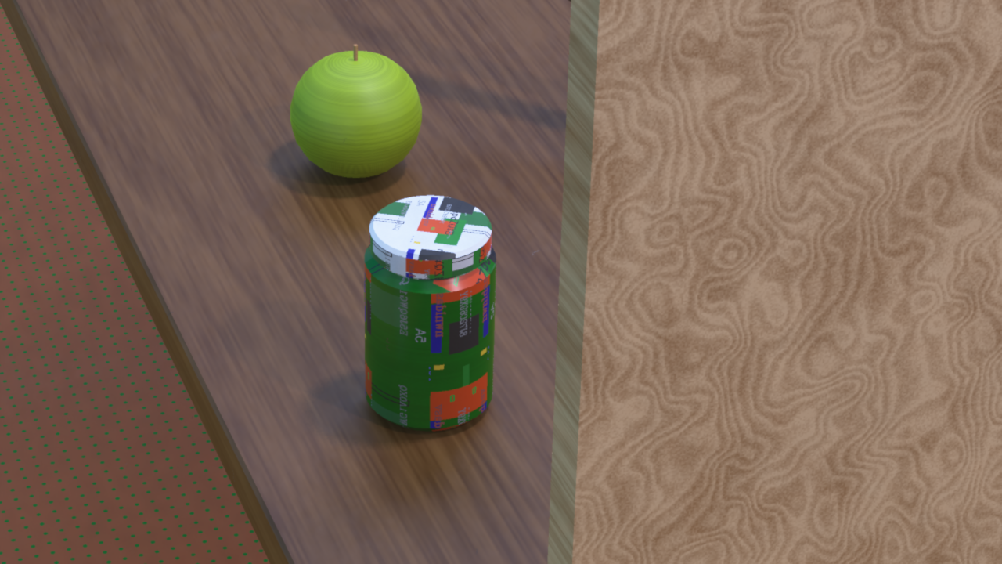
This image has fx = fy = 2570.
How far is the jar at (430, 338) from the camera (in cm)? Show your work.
True span ~ 12.2 cm
Edges: (430, 196), (430, 430)
Span in the image = 430 - 196 = 234 px
Depth = focal length * true span / span in the image = 2570 * 12.2 / 234 = 134.0 cm
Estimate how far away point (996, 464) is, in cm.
87.0
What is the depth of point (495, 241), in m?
1.513
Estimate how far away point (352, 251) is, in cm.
150.1
